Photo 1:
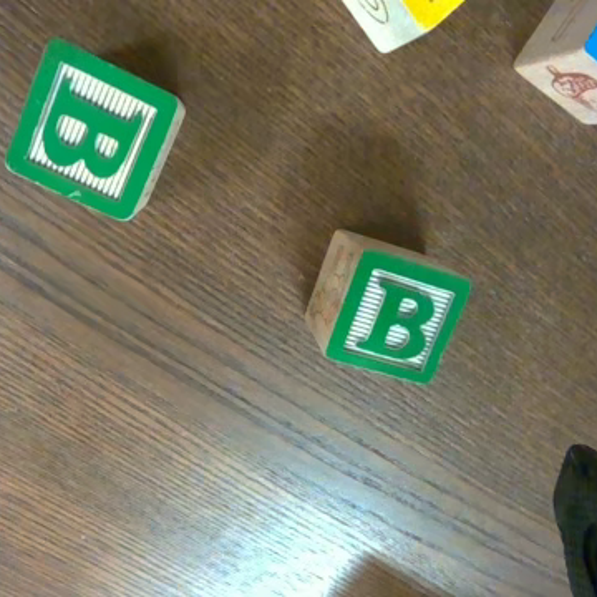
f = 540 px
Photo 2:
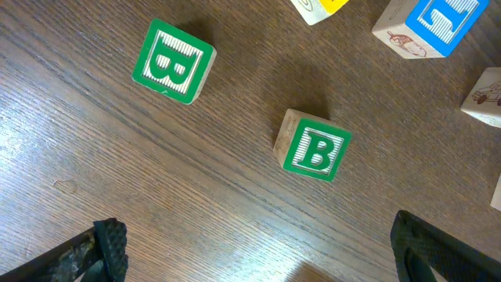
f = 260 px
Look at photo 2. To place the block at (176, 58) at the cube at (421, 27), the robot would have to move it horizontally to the right in the image.
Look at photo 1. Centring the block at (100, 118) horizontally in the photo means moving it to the right.
